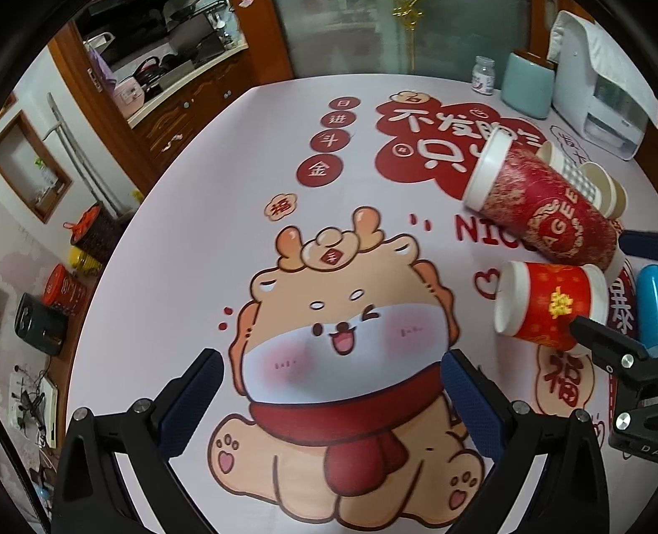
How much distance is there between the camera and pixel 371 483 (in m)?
0.126

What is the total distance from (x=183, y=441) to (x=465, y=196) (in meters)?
0.243

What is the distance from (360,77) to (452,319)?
1.825ft

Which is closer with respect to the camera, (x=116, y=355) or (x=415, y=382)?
(x=415, y=382)

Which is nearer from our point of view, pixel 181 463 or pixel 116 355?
pixel 181 463

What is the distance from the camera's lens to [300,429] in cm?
15.4

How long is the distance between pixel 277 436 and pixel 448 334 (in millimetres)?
147

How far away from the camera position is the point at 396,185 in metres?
0.258

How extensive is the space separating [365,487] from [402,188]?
0.271 metres

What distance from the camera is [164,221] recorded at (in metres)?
0.303

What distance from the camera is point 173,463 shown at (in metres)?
0.143

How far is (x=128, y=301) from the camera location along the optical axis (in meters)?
0.243

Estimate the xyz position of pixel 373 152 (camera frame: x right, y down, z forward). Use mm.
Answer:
(54, -143, 295)

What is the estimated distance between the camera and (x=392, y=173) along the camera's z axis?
0.885 ft

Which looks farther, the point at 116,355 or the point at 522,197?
the point at 116,355

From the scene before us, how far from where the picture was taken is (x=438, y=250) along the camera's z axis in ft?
0.689

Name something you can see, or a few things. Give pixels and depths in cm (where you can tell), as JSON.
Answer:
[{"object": "white appliance", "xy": [598, 100]}, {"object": "small jar", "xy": [483, 75]}, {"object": "teal canister", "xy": [527, 86]}, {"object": "grey checked cup", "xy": [577, 180]}, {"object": "short red cup", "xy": [548, 305], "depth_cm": 11.6}]

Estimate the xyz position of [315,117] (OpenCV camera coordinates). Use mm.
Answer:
(-22, -245, 371)
